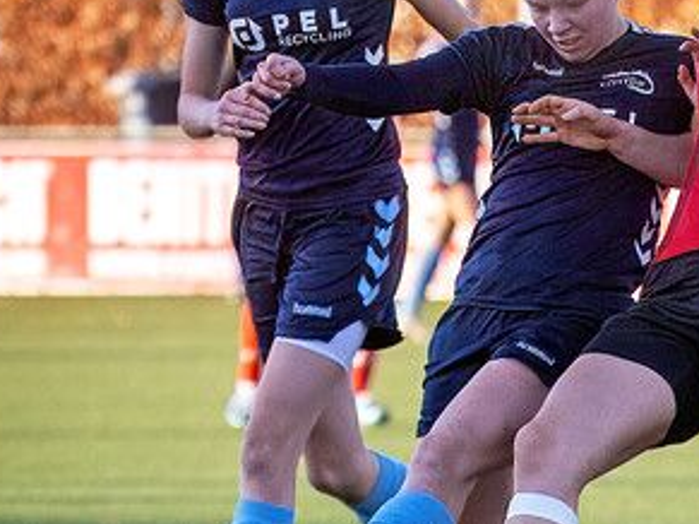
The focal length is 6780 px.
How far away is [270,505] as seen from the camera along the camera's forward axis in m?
14.7

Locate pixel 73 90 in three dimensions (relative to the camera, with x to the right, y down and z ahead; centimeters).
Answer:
(-286, -178, 7034)

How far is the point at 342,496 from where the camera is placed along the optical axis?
15370 mm

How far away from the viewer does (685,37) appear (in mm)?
13607

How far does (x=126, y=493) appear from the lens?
2399cm

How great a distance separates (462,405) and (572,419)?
891mm

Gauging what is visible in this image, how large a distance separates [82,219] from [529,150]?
3229 centimetres

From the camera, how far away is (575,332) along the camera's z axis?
13337 mm

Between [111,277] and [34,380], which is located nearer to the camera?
[34,380]

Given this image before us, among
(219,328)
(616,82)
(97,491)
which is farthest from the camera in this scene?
(219,328)

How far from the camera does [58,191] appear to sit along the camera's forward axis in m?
45.7

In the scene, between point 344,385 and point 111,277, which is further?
point 111,277

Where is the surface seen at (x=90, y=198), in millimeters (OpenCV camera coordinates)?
(-1743, -428, 45616)

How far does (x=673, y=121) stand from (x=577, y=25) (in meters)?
0.29

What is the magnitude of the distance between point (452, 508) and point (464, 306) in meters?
0.67

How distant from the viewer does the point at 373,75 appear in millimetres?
13363

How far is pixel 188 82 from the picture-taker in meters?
15.2

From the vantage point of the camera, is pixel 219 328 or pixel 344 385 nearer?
pixel 344 385

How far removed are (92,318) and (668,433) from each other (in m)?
29.5

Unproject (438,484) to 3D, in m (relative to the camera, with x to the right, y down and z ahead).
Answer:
(0.17, 0.43, 12.99)

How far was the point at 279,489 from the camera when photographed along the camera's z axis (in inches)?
580

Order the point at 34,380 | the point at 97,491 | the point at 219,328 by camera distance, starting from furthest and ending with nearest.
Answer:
the point at 219,328 > the point at 34,380 > the point at 97,491

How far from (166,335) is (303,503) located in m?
16.2
